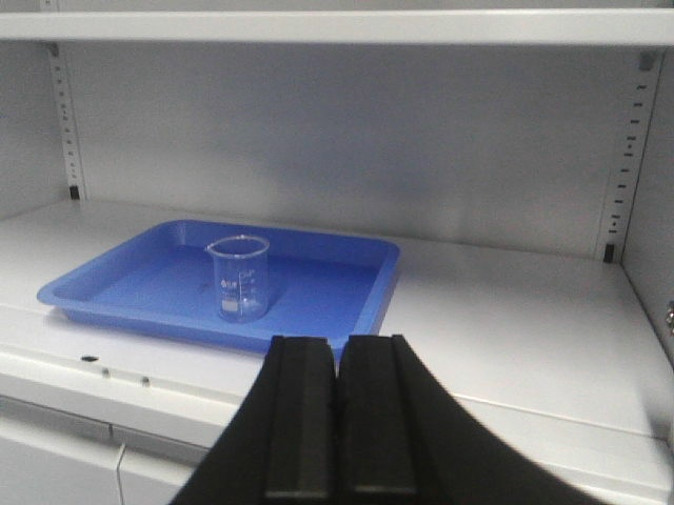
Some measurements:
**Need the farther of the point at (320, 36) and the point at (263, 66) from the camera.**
the point at (263, 66)

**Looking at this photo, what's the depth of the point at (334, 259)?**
roughly 67 cm

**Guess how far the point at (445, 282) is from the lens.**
roughly 63 cm

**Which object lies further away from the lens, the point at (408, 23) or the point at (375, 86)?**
the point at (375, 86)

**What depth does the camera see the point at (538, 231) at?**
roughly 72 cm

